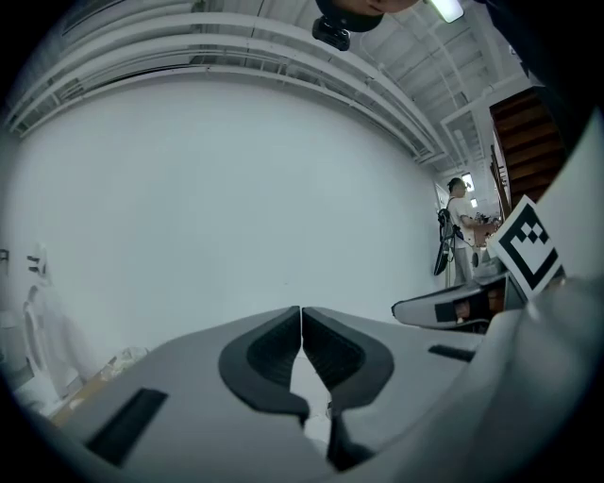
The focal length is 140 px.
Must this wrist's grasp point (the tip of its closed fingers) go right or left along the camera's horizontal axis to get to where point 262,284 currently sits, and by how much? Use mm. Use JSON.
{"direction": "left", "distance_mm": 190}

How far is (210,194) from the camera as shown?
1.952 feet

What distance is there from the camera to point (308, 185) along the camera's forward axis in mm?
817

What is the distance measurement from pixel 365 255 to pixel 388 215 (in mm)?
468

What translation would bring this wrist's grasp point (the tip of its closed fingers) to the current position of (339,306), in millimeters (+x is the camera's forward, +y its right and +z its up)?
(703, 224, -329)

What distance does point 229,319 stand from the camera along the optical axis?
0.572 m

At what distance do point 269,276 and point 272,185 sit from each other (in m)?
0.478

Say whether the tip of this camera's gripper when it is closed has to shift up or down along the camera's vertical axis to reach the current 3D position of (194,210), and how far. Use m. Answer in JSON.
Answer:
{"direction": "up", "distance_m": 0.204}

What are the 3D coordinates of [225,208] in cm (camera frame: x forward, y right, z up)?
(61.9, -36.0, 16.8)

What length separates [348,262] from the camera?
0.874 metres

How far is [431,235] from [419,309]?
6.861 feet

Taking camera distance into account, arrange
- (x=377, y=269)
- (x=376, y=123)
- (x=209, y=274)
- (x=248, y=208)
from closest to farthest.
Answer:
(x=209, y=274) → (x=248, y=208) → (x=377, y=269) → (x=376, y=123)

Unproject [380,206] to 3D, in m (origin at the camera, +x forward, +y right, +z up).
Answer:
(1.073, 0.660, 0.311)

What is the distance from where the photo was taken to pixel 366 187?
1030 millimetres

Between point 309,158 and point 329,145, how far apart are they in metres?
0.254

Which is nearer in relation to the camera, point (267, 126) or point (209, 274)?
point (209, 274)

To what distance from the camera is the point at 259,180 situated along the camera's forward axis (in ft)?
2.292

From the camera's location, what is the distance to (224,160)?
2.069ft

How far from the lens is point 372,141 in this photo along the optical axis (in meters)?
1.177

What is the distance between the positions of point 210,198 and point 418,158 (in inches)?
97.27

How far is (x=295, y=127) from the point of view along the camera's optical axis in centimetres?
83.3

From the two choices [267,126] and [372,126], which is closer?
[267,126]

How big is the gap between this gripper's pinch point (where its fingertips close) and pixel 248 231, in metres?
0.612

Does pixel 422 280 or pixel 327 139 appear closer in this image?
pixel 327 139

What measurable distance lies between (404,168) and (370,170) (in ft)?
2.437

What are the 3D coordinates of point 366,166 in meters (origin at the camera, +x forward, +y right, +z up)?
(1.067, 0.558, 0.658)

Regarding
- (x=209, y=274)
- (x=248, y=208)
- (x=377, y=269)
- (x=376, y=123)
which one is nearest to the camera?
(x=209, y=274)
